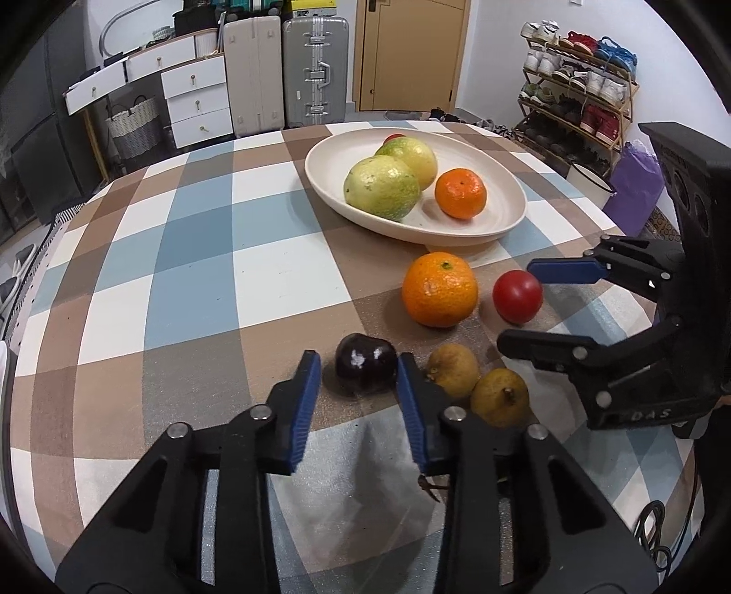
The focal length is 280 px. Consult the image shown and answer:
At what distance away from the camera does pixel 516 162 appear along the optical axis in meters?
0.329

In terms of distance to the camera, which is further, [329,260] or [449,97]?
[449,97]

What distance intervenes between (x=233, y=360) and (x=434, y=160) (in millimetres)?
201

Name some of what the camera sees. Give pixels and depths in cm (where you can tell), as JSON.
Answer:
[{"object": "checked tablecloth", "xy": [192, 274], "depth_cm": 16.6}, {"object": "cream plate", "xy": [512, 215]}, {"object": "loose orange", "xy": [440, 289], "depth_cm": 12.9}, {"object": "dark plum", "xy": [366, 369], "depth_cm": 11.2}]

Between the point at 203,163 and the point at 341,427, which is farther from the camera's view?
the point at 203,163

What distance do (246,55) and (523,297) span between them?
5.128 ft

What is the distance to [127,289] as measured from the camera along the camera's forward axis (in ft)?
0.505

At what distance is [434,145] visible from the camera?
0.935 ft

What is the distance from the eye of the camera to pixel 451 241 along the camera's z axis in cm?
16.8

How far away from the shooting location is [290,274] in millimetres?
170

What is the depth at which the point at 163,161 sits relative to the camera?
28.9 centimetres

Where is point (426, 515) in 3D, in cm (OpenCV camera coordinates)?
(2.9, 9.8, 8.7)

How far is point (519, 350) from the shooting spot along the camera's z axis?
0.414 ft

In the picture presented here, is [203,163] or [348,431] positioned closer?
[348,431]

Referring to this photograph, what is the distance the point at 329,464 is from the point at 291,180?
0.761ft

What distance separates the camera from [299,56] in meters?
1.061

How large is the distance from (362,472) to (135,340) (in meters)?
0.148

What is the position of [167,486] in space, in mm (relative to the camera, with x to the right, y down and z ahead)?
(-44, 47, 41)
